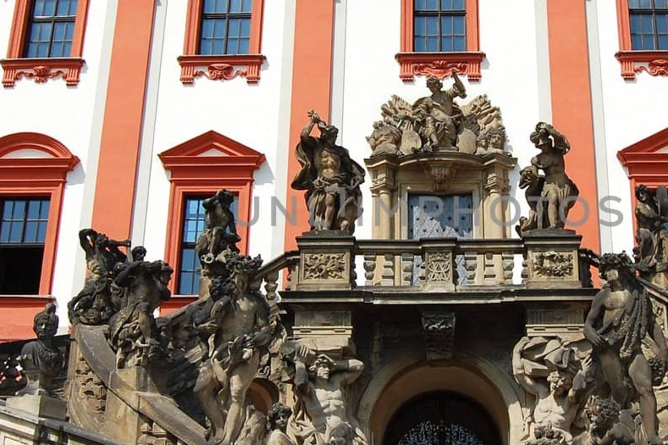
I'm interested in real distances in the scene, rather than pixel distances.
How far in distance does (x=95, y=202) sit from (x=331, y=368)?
7.12 meters

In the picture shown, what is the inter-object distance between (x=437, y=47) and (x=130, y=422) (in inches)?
402

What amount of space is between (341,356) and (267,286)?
1.63 m

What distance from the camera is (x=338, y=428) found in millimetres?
12065

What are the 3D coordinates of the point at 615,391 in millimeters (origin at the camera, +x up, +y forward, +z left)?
(-1607, 9623, -2676)

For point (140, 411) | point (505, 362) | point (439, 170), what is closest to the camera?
point (140, 411)

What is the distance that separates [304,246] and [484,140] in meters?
5.20

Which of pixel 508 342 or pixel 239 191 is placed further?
pixel 239 191

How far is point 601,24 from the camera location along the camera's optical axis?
18.7m

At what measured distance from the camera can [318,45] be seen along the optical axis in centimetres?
1891

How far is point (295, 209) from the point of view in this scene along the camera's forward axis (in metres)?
17.8

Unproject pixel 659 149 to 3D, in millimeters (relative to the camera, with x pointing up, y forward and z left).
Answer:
(1276, 17592, -5711)

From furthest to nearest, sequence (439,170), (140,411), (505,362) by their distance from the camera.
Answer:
(439,170) > (505,362) > (140,411)

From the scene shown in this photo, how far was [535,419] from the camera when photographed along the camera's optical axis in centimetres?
1249

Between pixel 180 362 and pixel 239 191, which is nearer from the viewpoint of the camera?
pixel 180 362

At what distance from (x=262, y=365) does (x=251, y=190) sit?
599 centimetres

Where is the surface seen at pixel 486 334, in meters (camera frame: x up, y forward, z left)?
(-1.48, 13.53, -2.02)

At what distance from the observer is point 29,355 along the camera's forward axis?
35.3ft

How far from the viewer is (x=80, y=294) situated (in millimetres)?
12517

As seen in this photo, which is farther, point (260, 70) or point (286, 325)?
point (260, 70)

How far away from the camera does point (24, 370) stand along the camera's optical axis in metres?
12.1

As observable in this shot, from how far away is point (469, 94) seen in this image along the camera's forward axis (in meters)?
18.5

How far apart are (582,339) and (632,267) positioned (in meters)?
2.91
